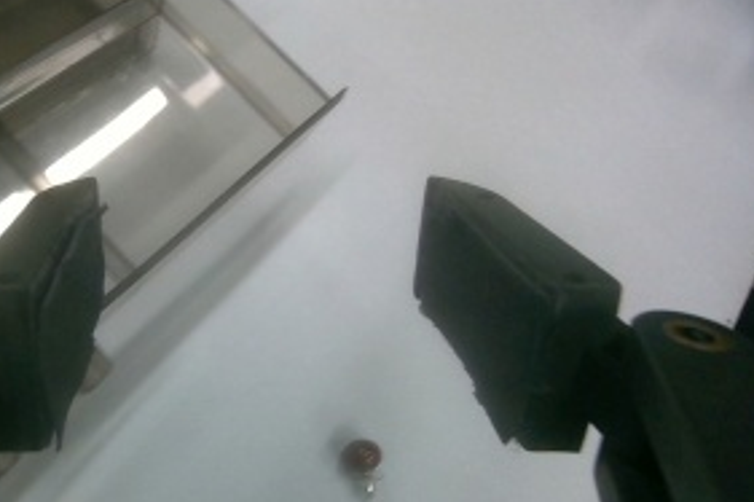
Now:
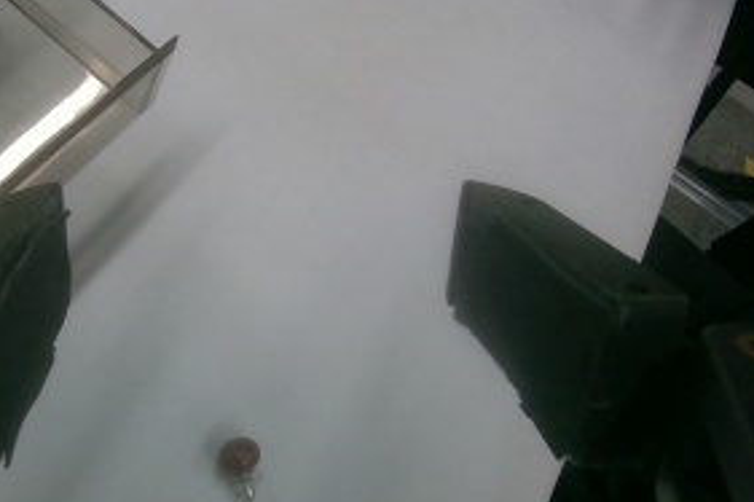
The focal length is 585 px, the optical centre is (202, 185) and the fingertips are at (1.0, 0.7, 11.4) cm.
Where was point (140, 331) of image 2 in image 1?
[275, 337]
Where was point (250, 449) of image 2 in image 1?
[374, 450]
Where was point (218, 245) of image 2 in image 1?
[343, 267]
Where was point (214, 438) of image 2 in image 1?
[339, 438]
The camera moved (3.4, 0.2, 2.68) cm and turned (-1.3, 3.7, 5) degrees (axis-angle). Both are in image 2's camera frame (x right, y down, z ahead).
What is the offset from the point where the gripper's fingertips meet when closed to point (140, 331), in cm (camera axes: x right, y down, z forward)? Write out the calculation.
Match in image 1: (275, 337)
Lens distortion: small
With the camera's turn undone = (275, 337) rotated by (1.3, -3.7, -5) degrees = (249, 317)
Disparity in x = 249 - 140 = 109 px
Pixels from centre = 249 - 202 = 47 px
Depth = (focal length * move right - pixels from centre * move ahead) / disparity = (585 * 3.4 - 47 * 2.68) / 109 = (1989 - 125.96) / 109 = 1863.04 / 109 = 17.1 cm
Right of the camera = (x - centre x) * depth / focal length = (140 - 202) * 17.1 / 585 = -1.8 cm
Down from the camera = (y - centre y) * depth / focal length = (331 - 185) * 17.1 / 585 = 4.3 cm
Offset = (right, down, depth) - fingertips = (-1.8, 4.3, 17.1) - (1.0, 0.7, 11.4) = (-2.8, 3.6, 5.7) cm
Would closing now pinch that exact spot? no
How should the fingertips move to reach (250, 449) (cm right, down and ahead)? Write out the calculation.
Match in image 1: (374, 450)
Lens distortion: small
With the camera's turn undone = (374, 450) rotated by (1.3, -3.7, -5) degrees = (353, 416)
Disparity in x = 353 - 250 = 103 px
Pixels from centre = 353 - 202 = 151 px
Depth = (focal length * move right - pixels from centre * move ahead) / disparity = (585 * 3.4 - 151 * 2.68) / 103 = (1989 - 404.68) / 103 = 1584.32 / 103 = 15.4 cm
Right of the camera = (x - centre x) * depth / focal length = (250 - 202) * 15.4 / 585 = 1.3 cm
Down from the camera = (y - centre y) * depth / focal length = (449 - 185) * 15.4 / 585 = 6.9 cm
Offset = (right, down, depth) - fingertips = (1.3, 6.9, 15.4) - (1.0, 0.7, 11.4) = (0.3, 6.2, 4.0) cm
Would closing now pinch that exact spot? no
